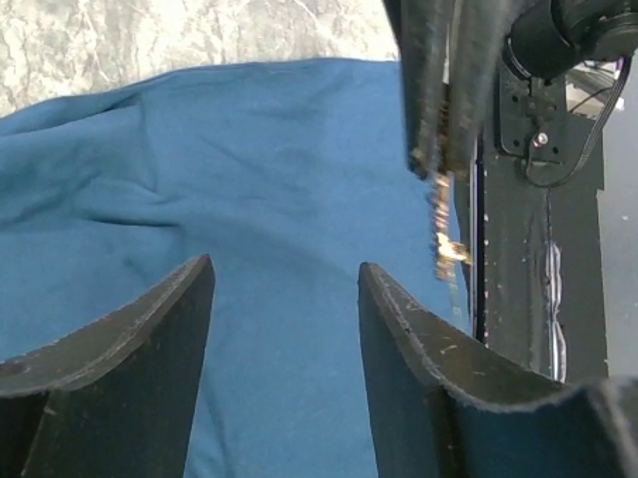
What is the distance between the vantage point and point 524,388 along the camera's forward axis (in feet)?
0.232

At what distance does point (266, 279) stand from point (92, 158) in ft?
0.449

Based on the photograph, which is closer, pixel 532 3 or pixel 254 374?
pixel 254 374

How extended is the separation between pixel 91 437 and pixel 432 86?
0.254 ft

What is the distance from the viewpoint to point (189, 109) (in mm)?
380

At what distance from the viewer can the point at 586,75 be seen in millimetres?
499

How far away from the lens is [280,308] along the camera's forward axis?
15.00 inches

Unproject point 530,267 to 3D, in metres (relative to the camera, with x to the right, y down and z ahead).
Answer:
(0.172, 0.023, 0.455)

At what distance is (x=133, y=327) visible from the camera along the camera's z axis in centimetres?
9.5

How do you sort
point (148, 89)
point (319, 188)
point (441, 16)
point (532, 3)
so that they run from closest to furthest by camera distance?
point (441, 16), point (148, 89), point (319, 188), point (532, 3)

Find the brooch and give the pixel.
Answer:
(445, 246)

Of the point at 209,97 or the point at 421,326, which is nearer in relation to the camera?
the point at 421,326

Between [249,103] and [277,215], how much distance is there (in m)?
0.085

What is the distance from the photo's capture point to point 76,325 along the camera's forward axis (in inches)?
10.62

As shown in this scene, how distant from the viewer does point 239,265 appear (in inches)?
14.74

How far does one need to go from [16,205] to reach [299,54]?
230 millimetres

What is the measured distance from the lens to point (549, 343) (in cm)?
44.9

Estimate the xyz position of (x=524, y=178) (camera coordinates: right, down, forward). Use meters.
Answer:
(0.173, -0.051, 0.467)
